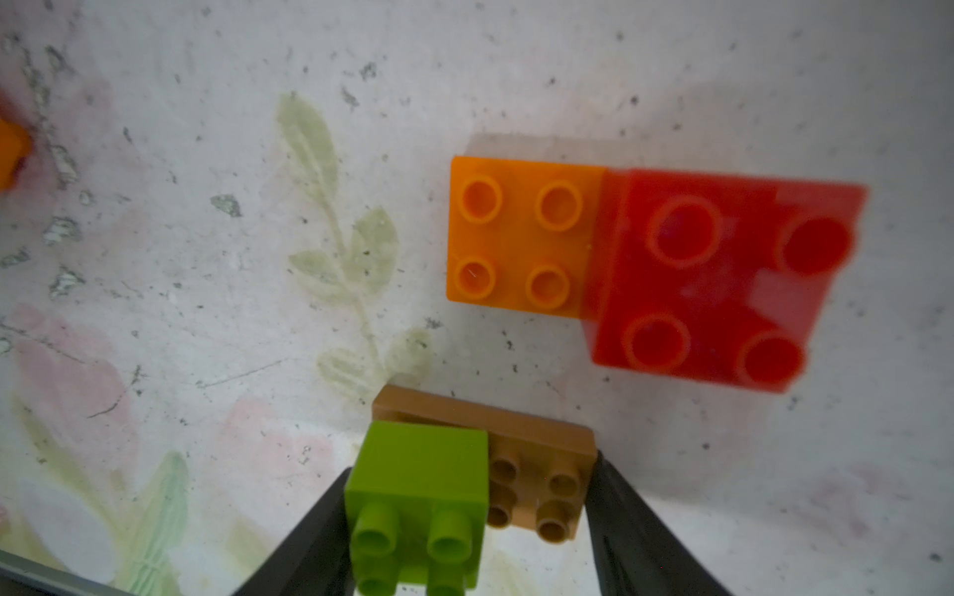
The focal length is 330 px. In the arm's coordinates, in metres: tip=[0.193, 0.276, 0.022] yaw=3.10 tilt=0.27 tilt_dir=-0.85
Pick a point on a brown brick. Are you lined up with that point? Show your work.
Brown brick: pixel (542, 495)
Spot straight below the gripper: (474, 482)
Gap right in the picture ≈ 0.019 m
Gap up in the picture ≈ -0.002 m
Picture right, in the arm's axes = (cos(yaw), sin(yaw)) = (cos(3.10), sin(3.10)) = (-0.999, 0.042)
Picture up, in the arm's axes = (-sin(yaw), cos(yaw)) = (-0.042, -0.999)
Move = gap right · picture right + gap up · picture up = 0.019 · (-0.999, 0.042) + (-0.002) · (-0.042, -0.999) = (-0.019, 0.003) m
New position = tip + move = (0.193, 0.276) + (-0.019, 0.003) = (0.174, 0.279) m
Length of the move = √((-0.019)² + 0.003²) = 0.019 m
Lined up (within 0.02 m)? 0.019 < 0.02, so yes
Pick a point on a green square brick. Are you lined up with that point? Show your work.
Green square brick: pixel (418, 480)
Spot straight below the gripper: (474, 482)
Gap right in the picture ≈ -0.010 m
Gap up in the picture ≈ 0.017 m
Picture right, in the arm's axes = (cos(yaw), sin(yaw)) = (cos(3.10), sin(3.10)) = (-0.999, 0.042)
Picture up, in the arm's axes = (-sin(yaw), cos(yaw)) = (-0.042, -0.999)
Move = gap right · picture right + gap up · picture up = -0.010 · (-0.999, 0.042) + 0.017 · (-0.042, -0.999) = (0.009, -0.017) m
New position = tip + move = (0.193, 0.276) + (0.009, -0.017) = (0.202, 0.259) m
Length of the move = √(0.009² + (-0.017)²) = 0.019 m
Lined up (within 0.02 m)? 0.019 < 0.02, so yes
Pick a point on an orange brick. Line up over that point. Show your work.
Orange brick: pixel (521, 237)
Spot straight below the gripper: (474, 482)
Gap right in the picture ≈ 0.011 m
Gap up in the picture ≈ 0.066 m
Picture right, in the arm's axes = (cos(yaw), sin(yaw)) = (cos(3.10), sin(3.10)) = (-0.999, 0.042)
Picture up, in the arm's axes = (-sin(yaw), cos(yaw)) = (-0.042, -0.999)
Move = gap right · picture right + gap up · picture up = 0.011 · (-0.999, 0.042) + 0.066 · (-0.042, -0.999) = (-0.014, -0.065) m
New position = tip + move = (0.193, 0.276) + (-0.014, -0.065) = (0.179, 0.211) m
Length of the move = √((-0.014)² + (-0.065)²) = 0.066 m
Lined up before the move (within 0.02 m)? 0.066 ≥ 0.02, so no
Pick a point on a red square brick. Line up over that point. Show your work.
Red square brick: pixel (723, 278)
Spot straight below the gripper: (474, 482)
Gap right in the picture ≈ 0.041 m
Gap up in the picture ≈ 0.063 m
Picture right, in the arm's axes = (cos(yaw), sin(yaw)) = (cos(3.10), sin(3.10)) = (-0.999, 0.042)
Picture up, in the arm's axes = (-sin(yaw), cos(yaw)) = (-0.042, -0.999)
Move = gap right · picture right + gap up · picture up = 0.041 · (-0.999, 0.042) + 0.063 · (-0.042, -0.999) = (-0.044, -0.061) m
New position = tip + move = (0.193, 0.276) + (-0.044, -0.061) = (0.149, 0.215) m
Length of the move = √((-0.044)² + (-0.061)²) = 0.075 m
Lined up before the move (within 0.02 m)? 0.075 ≥ 0.02, so no
